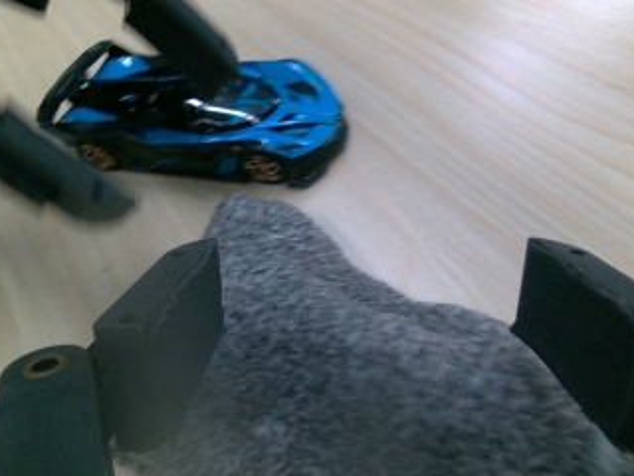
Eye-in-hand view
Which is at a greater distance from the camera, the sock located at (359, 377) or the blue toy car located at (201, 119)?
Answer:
the blue toy car
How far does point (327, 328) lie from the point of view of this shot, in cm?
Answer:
13.2cm
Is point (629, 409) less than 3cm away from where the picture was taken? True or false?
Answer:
false
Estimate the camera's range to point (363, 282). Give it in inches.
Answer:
6.4in
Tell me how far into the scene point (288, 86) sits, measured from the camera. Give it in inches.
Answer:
8.5in
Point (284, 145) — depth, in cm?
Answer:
19.6cm
